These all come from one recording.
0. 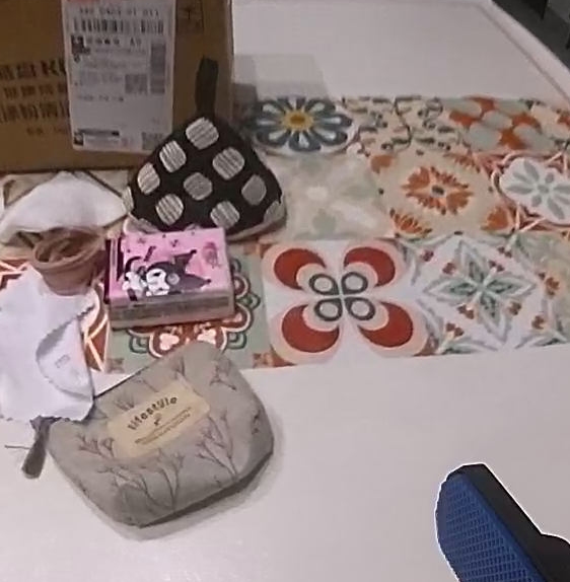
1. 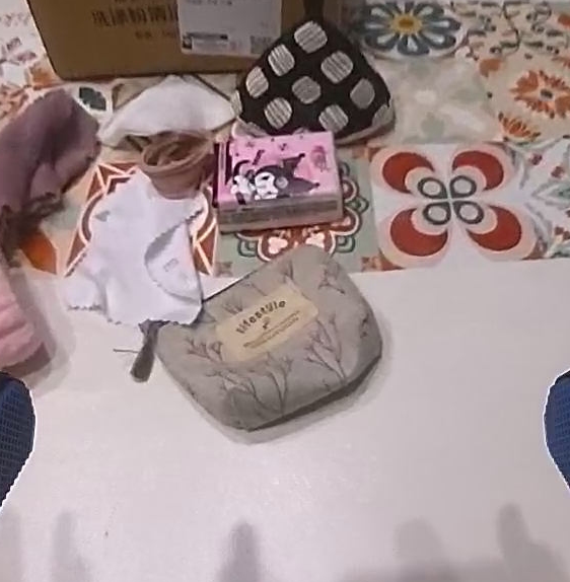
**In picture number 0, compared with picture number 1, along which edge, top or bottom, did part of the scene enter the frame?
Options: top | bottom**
top

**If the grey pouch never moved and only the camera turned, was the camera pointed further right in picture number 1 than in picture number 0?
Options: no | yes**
no

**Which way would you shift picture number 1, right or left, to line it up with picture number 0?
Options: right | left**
left

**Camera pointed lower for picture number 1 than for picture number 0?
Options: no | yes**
yes

